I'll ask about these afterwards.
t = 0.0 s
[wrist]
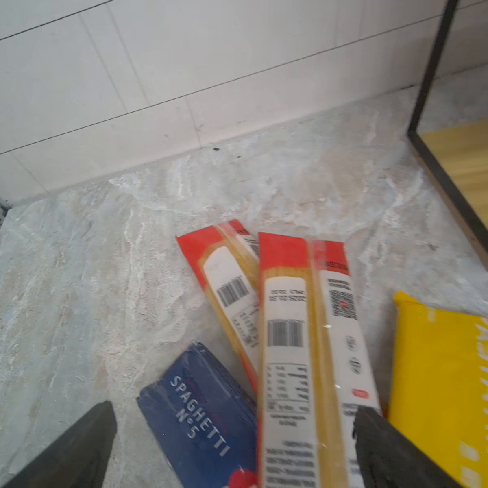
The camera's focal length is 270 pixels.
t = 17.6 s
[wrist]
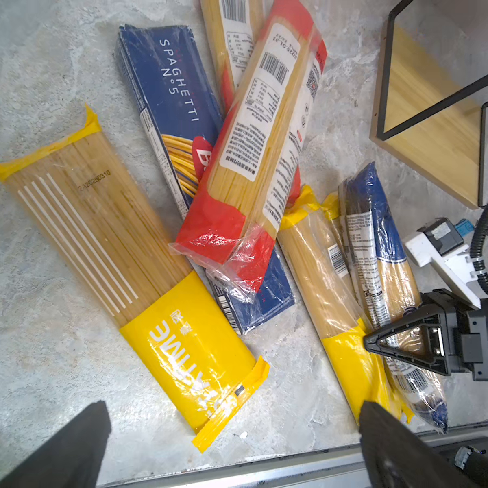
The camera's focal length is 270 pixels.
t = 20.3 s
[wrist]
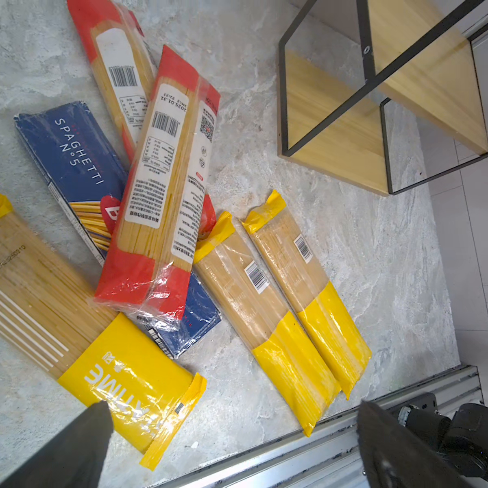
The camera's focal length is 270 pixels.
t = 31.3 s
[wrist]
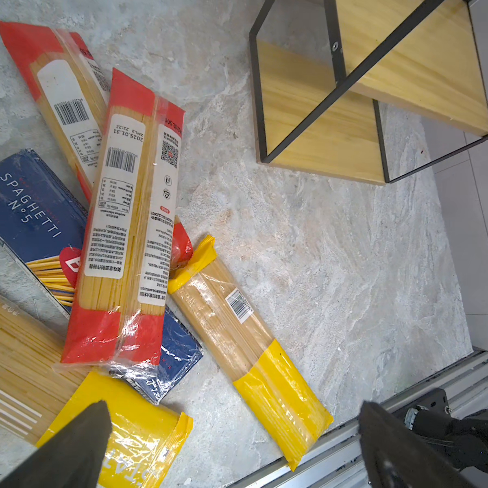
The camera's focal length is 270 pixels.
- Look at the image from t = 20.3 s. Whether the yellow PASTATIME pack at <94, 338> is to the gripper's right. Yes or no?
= No.
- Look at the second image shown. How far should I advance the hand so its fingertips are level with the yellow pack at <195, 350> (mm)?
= 110
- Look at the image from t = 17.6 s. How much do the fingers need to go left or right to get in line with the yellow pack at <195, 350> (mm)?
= 36 to the left
